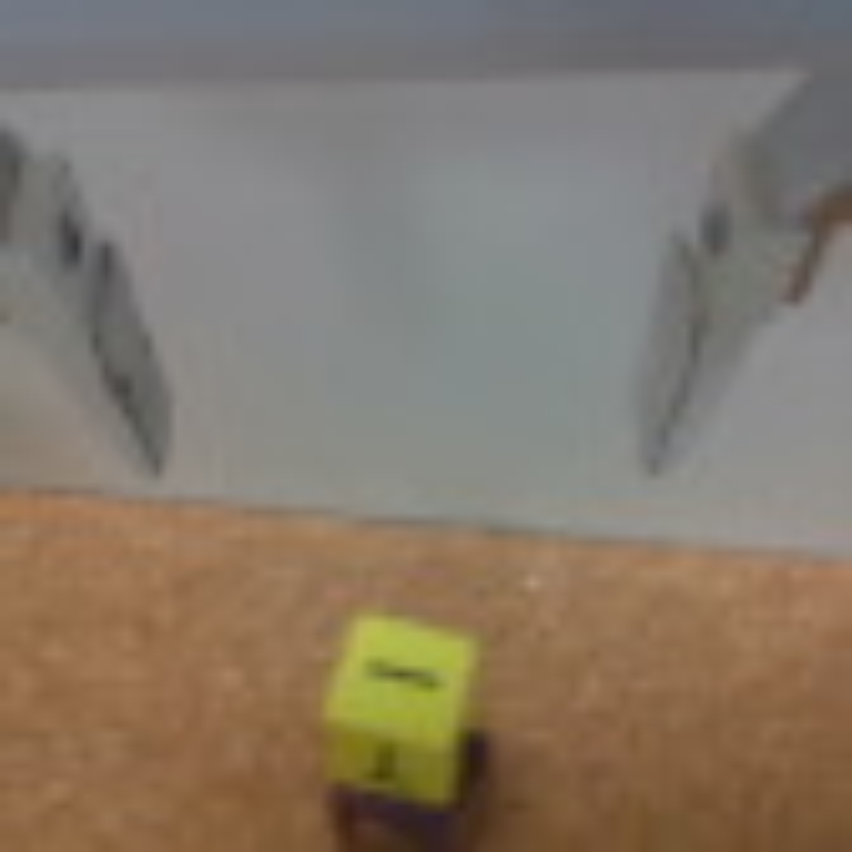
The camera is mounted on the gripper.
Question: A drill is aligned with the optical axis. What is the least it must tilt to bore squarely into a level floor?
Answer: 42 degrees

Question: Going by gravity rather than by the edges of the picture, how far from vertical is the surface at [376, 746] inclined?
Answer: 4 degrees

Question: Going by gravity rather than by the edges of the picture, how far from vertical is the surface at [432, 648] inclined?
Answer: 84 degrees

